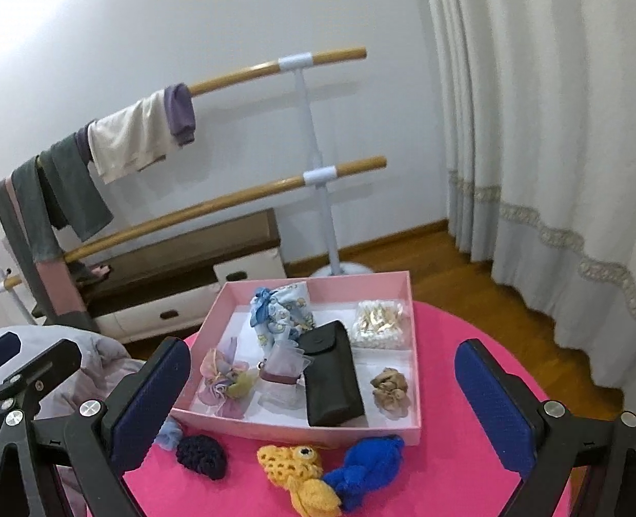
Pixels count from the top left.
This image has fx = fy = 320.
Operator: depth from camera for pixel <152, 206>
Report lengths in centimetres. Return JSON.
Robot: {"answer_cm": 149.8}
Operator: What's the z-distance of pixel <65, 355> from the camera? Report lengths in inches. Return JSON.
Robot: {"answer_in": 4.7}
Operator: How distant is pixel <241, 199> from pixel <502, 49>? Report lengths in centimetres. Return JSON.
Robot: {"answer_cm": 120.3}
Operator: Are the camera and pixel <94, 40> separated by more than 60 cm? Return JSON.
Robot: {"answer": true}
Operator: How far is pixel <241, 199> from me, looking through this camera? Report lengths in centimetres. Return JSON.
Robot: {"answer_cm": 123.9}
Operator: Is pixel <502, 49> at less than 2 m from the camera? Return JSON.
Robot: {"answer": true}
